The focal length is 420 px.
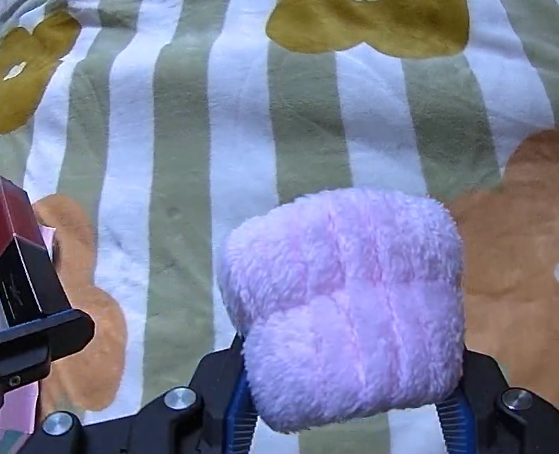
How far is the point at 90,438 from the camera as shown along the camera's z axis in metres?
0.08

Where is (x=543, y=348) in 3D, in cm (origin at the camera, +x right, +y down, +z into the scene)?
(20.3, 10.0, 27.7)

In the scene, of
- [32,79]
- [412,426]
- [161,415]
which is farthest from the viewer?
[32,79]

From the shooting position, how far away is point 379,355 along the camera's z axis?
0.08m

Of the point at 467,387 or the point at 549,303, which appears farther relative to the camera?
the point at 549,303

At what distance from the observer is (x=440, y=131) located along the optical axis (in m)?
0.36

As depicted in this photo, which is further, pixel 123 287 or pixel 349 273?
pixel 123 287

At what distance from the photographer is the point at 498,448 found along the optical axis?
67 mm

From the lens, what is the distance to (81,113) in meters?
0.48

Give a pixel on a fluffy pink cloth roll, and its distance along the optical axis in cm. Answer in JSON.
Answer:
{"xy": [344, 305], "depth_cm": 8.9}

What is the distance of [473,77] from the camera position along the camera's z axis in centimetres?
35.8

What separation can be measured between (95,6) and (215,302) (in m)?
0.49

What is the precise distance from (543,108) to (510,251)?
143 mm

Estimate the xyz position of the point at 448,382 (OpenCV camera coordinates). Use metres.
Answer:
(0.036, 0.035, 0.083)

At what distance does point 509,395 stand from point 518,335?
0.849ft

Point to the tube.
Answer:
(14, 258)

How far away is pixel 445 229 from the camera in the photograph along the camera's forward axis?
0.311 feet

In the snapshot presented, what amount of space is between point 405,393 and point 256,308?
37 mm

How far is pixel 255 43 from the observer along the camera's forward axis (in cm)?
43.4
